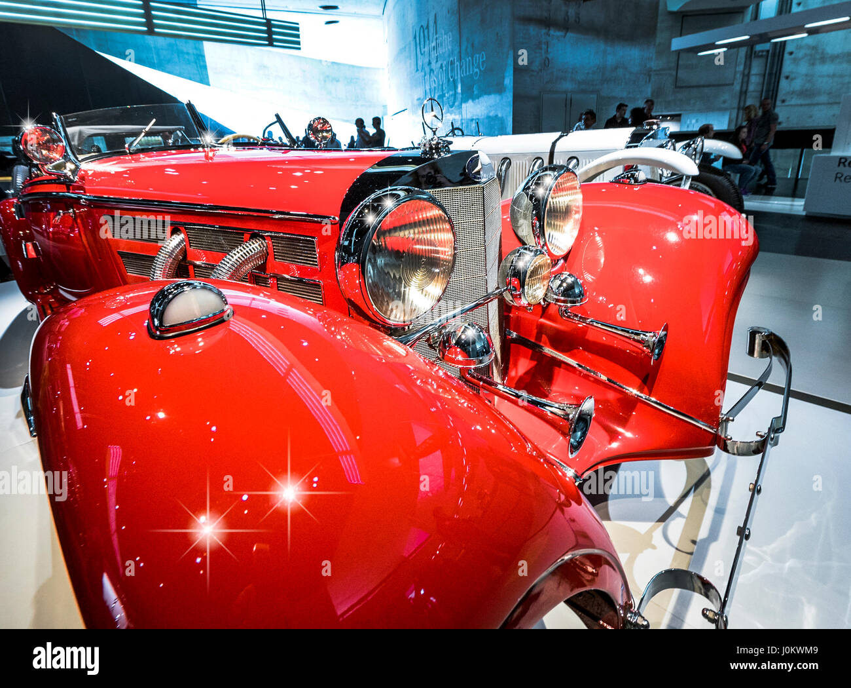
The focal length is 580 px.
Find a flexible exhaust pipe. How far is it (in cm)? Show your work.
Location: (241, 261)
Endpoints: (211, 278), (266, 244)
Size in the image = sqrt((266 - 211)**2 + (278 - 244)**2) = 65 px
Physical size ~ 17.6 cm
Depth = focal length * physical size / size in the image = 580 * 17.6 / 65 = 157.0 cm
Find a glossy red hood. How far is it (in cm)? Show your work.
Location: (233, 176)
Endpoints: (77, 179), (386, 156)
Size in the image = sqrt((386 - 77)**2 + (179 - 156)**2) = 310 px
Physical size ~ 90.8 cm
Depth = focal length * physical size / size in the image = 580 * 90.8 / 310 = 169.9 cm
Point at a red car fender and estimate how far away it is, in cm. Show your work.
Location: (294, 474)
Endpoints: (38, 414), (613, 554)
Size in the image = sqrt((613 - 38)**2 + (554 - 414)**2) = 592 px
Physical size ~ 87.5 cm
Depth = focal length * physical size / size in the image = 580 * 87.5 / 592 = 85.7 cm
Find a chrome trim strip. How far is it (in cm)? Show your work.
Location: (173, 207)
Endpoints: (23, 194), (337, 219)
Size in the image = sqrt((337 - 23)**2 + (219 - 194)**2) = 315 px
Physical size ~ 98.0 cm
Depth = focal length * physical size / size in the image = 580 * 98.0 / 315 = 180.4 cm
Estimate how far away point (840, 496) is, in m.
1.798
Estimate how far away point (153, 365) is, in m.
0.984
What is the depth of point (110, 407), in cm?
93.5
